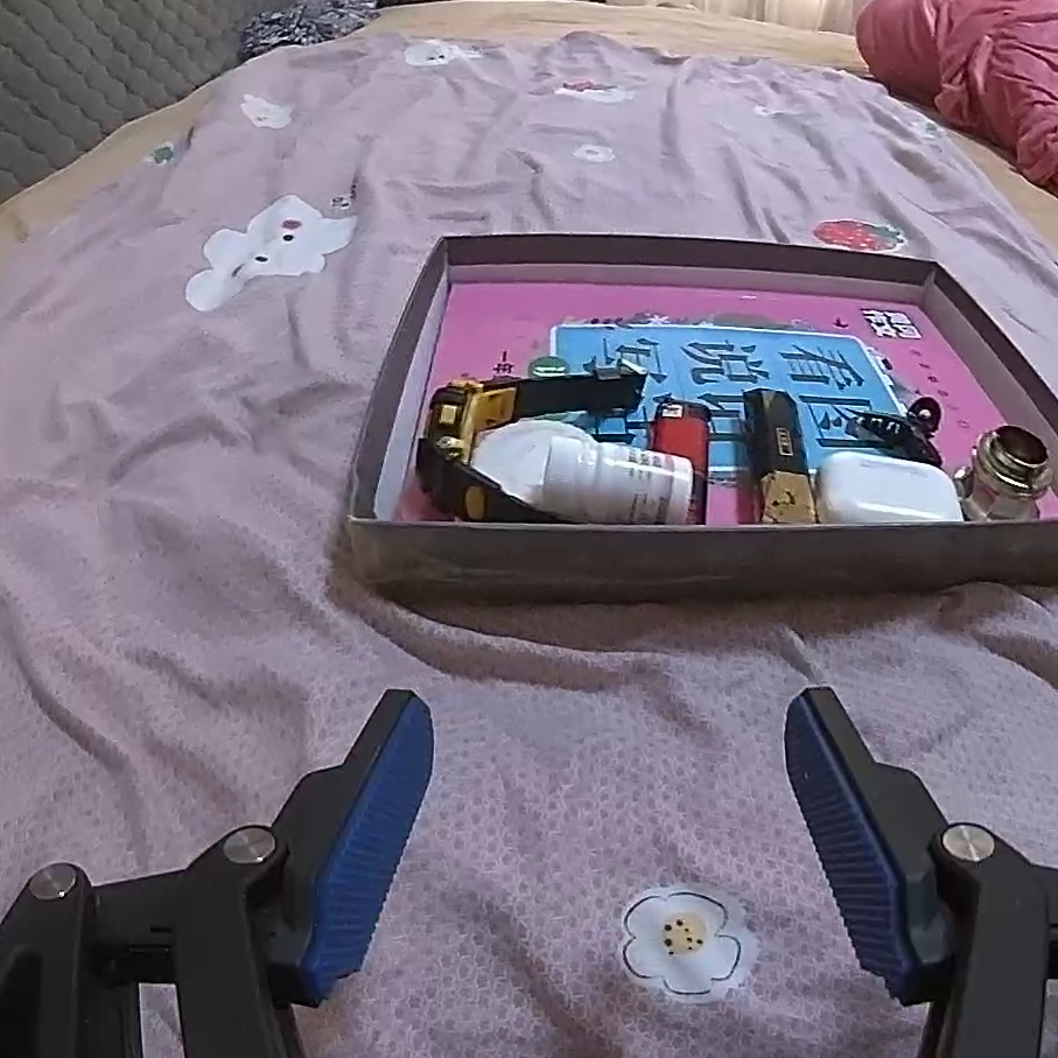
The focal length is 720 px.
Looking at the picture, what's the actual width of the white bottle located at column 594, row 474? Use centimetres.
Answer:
Maybe 2.5 centimetres.
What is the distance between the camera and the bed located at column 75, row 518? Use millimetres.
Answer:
It's 241 millimetres away.
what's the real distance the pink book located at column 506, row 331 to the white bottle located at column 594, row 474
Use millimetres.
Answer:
roughly 155 millimetres
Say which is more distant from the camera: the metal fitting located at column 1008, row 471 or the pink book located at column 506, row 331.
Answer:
The pink book, by depth.
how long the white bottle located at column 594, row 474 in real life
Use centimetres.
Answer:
4.8 centimetres, roughly.
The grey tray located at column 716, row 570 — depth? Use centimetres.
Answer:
The depth is 23.6 centimetres.
